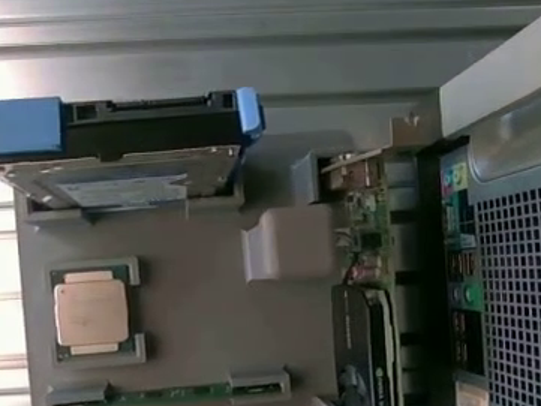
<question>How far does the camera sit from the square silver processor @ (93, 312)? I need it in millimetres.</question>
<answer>341 millimetres</answer>
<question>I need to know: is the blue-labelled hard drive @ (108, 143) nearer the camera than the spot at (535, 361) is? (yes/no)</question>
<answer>yes</answer>
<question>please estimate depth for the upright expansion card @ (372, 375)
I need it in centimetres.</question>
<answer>30.3 centimetres</answer>
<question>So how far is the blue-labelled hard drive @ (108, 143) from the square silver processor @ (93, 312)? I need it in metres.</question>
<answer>0.154 metres</answer>
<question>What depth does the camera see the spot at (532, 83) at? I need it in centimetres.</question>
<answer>26.6 centimetres</answer>
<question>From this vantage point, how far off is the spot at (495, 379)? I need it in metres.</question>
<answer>0.328 metres</answer>
